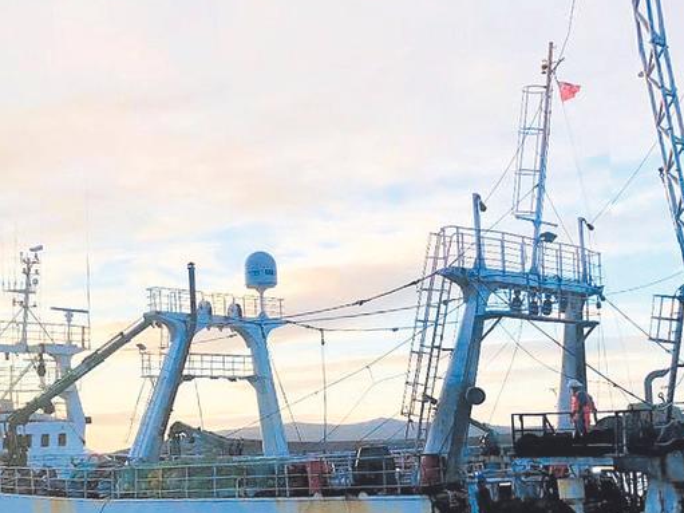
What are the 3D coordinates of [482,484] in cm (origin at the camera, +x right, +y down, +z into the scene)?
(262, 428, 1883)

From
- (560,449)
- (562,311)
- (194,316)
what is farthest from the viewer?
(194,316)

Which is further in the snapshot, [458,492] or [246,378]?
[246,378]

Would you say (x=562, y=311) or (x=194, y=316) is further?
(x=194, y=316)

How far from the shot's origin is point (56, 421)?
30.5 meters

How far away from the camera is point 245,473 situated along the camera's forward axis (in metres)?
22.7

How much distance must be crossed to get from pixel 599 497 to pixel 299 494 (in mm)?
6117

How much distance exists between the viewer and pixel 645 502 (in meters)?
18.1

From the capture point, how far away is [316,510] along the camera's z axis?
1954cm

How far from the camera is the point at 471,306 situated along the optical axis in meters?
20.2

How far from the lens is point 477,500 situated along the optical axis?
18.4m

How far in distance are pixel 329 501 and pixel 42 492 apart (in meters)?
9.13

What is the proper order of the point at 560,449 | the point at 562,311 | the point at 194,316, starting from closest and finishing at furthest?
the point at 560,449 < the point at 562,311 < the point at 194,316

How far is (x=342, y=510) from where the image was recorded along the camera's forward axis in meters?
19.3

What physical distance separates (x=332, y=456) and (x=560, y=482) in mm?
4614

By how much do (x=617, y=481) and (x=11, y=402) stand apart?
1873 cm

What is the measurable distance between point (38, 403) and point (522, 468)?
14917 millimetres

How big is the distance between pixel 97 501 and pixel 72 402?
9501 millimetres

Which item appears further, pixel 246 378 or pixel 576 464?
pixel 246 378

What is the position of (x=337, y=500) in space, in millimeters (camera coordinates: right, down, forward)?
(-84, 4759, 19288)

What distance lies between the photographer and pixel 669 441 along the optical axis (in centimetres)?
1774

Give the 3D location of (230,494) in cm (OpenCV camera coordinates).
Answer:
(-250, 537, 2200)

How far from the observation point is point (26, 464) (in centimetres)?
2843
